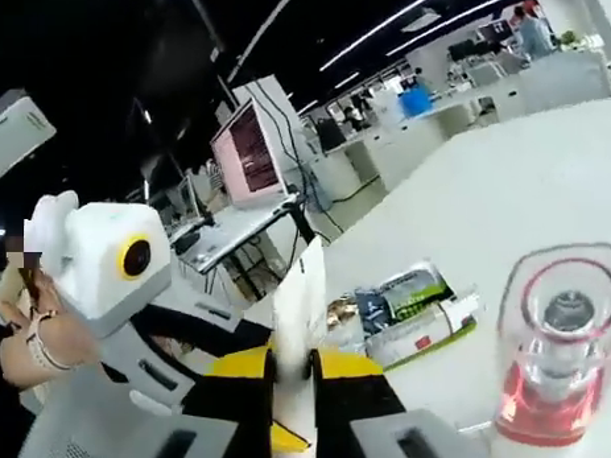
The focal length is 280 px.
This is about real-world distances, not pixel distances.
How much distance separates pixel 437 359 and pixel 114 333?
259mm

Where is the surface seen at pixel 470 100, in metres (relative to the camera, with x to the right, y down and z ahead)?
(1.379, -1.052, 1.832)

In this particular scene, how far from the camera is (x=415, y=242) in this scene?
437 millimetres

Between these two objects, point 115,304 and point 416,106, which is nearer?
point 115,304

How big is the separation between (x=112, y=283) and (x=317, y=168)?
362.9cm

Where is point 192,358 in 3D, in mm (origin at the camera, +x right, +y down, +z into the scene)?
(-203, 235, 434)

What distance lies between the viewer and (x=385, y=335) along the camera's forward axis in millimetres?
244

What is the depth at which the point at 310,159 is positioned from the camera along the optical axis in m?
3.694

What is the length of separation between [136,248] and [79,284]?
39mm

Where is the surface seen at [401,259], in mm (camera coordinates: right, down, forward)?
(150, 47, 414)

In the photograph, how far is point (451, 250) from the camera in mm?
360

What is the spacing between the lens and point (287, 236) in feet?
7.039

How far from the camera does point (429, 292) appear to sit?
0.304 meters

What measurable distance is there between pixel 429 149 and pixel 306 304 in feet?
8.874

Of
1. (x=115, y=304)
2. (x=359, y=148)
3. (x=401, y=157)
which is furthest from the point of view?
(x=359, y=148)

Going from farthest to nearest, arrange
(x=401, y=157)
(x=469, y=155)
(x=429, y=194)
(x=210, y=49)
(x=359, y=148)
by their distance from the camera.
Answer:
(x=359, y=148) → (x=401, y=157) → (x=469, y=155) → (x=429, y=194) → (x=210, y=49)

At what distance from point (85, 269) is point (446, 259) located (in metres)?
0.390

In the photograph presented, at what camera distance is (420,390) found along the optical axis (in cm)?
19.7

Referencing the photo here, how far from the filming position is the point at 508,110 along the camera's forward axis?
1546mm

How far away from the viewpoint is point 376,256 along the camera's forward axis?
464 mm

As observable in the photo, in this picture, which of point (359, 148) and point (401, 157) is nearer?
point (401, 157)

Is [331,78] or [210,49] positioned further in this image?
[331,78]

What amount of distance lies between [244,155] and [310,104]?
16.087 ft
